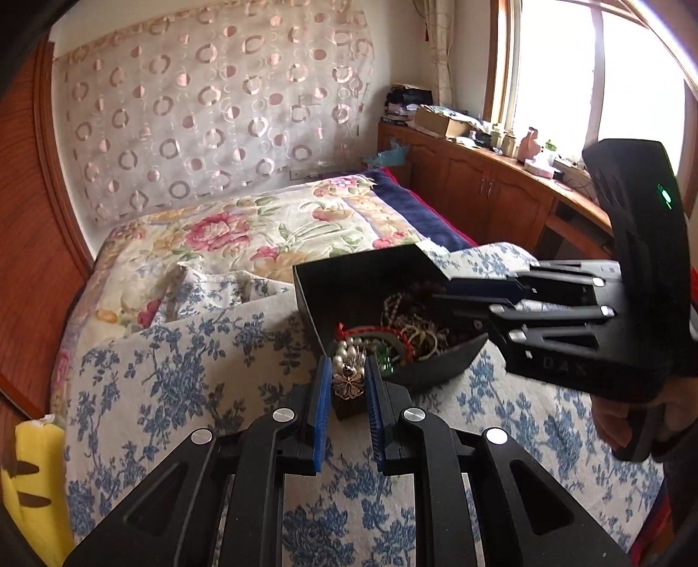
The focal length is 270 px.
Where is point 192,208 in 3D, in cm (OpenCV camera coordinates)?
(-74.9, -42.5, 107.9)

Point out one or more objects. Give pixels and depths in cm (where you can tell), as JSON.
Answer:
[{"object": "flower brooch", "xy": [348, 384]}, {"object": "cluttered wooden window cabinet", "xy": [489, 191]}, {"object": "bed", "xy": [244, 235], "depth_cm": 91.9}]

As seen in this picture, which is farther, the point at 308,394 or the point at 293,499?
the point at 293,499

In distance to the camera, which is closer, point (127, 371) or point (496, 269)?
point (127, 371)

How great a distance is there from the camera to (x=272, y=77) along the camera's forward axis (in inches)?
51.12

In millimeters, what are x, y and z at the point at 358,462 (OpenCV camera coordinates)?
(7, 120, 169)

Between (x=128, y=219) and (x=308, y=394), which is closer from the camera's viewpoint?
(x=308, y=394)

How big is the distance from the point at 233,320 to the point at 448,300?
0.209m

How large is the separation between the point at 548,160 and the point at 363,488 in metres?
1.691

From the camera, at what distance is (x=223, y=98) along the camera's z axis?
4.144 feet

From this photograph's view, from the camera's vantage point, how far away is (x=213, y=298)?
25.18 inches

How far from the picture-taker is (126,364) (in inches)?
8.12

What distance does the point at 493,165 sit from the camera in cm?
116.3

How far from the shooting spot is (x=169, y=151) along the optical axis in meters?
1.310

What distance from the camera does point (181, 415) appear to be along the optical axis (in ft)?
0.590

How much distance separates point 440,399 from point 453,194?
1592 millimetres

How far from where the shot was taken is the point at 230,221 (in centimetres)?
99.1

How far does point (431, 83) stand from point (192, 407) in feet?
7.695
